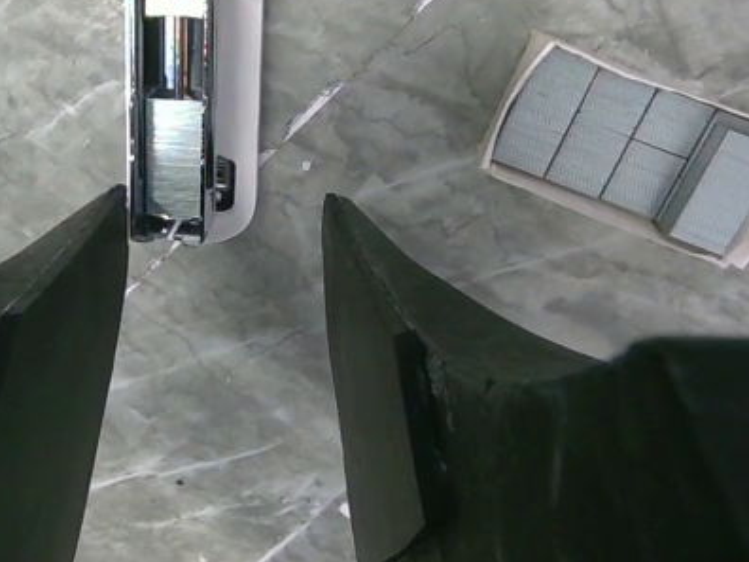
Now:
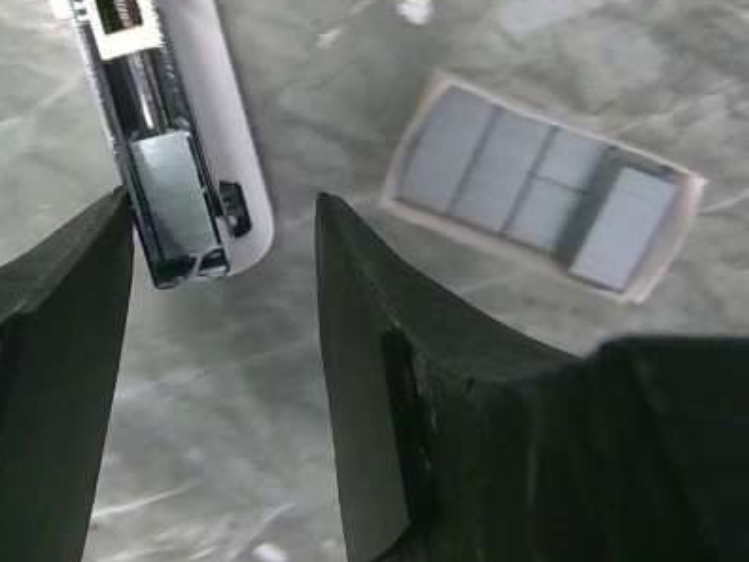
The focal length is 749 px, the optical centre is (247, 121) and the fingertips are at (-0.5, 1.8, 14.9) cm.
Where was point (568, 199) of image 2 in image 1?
[667, 164]
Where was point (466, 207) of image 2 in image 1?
[563, 171]
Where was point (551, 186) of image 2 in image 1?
[651, 150]
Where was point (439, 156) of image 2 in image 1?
[537, 120]
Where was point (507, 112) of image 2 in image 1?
[610, 75]
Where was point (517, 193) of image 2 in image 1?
[615, 158]
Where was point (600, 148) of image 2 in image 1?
[703, 112]
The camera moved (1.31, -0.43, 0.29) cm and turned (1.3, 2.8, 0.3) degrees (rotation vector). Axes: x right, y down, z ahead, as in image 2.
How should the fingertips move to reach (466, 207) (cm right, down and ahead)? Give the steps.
Same point in image 1: (563, 171)
Lens distortion: small
Without the rotation = (563, 171) rotated by (-1.3, -2.8, -0.3) degrees = (522, 185)
Shift in x = 522 - 466 = 56 px
Pixels from centre = 522 - 247 = 275 px
Depth = (focal length · move right - pixels from centre · move ahead) / shift = (749 · 1.31 - 275 · 0.29) / 56 = (981.19 - 79.75) / 56 = 901.44 / 56 = 16.1 cm
Right of the camera = (x - centre x) · depth / focal length = (466 - 247) · 16.1 / 749 = 4.7 cm
Down from the camera = (y - centre y) · depth / focal length = (207 - 121) · 16.1 / 749 = 1.8 cm
Offset = (right, down, depth) - fingertips = (4.7, 1.8, 16.1) - (-0.5, 1.8, 14.9) = (5.2, 0.0, 1.2) cm
Between the fingers? no
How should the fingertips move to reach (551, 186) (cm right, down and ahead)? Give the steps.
Same point in image 1: (651, 150)
Lens distortion: small
Without the rotation = (651, 150) rotated by (-1.3, -2.8, -0.3) degrees = (606, 164)
Shift in x = 606 - 551 = 55 px
Pixels from centre = 606 - 247 = 359 px
Depth = (focal length · move right - pixels from centre · move ahead) / shift = (749 · 1.31 - 359 · 0.29) / 55 = (981.19 - 104.11) / 55 = 877.08 / 55 = 15.9 cm
Right of the camera = (x - centre x) · depth / focal length = (551 - 247) · 15.9 / 749 = 6.5 cm
Down from the camera = (y - centre y) · depth / focal length = (186 - 121) · 15.9 / 749 = 1.4 cm
Offset = (right, down, depth) - fingertips = (6.5, 1.4, 15.9) - (-0.5, 1.8, 14.9) = (7.0, -0.4, 1.0) cm
Between the fingers? no
